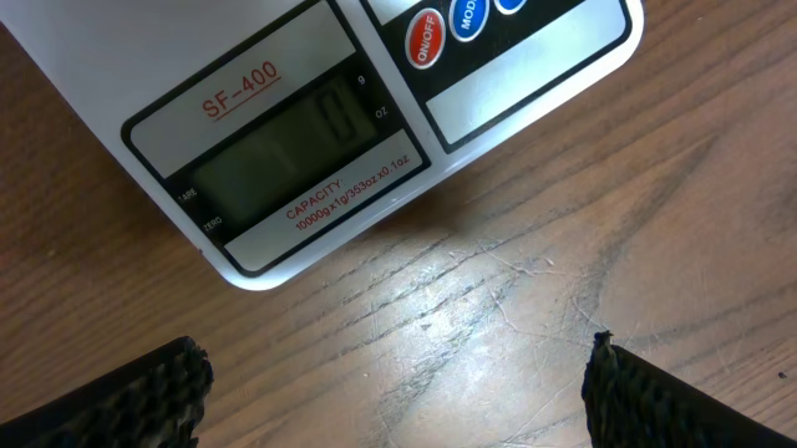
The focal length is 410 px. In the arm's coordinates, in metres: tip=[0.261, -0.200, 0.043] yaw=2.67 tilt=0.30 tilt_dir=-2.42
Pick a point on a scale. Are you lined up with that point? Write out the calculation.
Scale: pixel (287, 112)
Where the gripper would land: (381, 289)
Offset right in the image: about -0.028 m
Offset up in the image: about 0.060 m
Image right, in the arm's axes = (cos(yaw), sin(yaw)) = (cos(2.67), sin(2.67)) = (-0.891, 0.454)
Image up, in the arm's axes = (-sin(yaw), cos(yaw)) = (-0.454, -0.891)
Move = offset right * image right + offset up * image up = -0.028 * (-0.891, 0.454) + 0.060 * (-0.454, -0.891) = (-0.002, -0.066) m
Goal = tip + move = (0.261, -0.200) + (-0.002, -0.066) = (0.259, -0.266) m
Distance to move = sqrt((-0.002)^2 + (-0.066)^2) = 0.066 m
Lined up (within 0.02 m)? 0.066 >= 0.02, so no
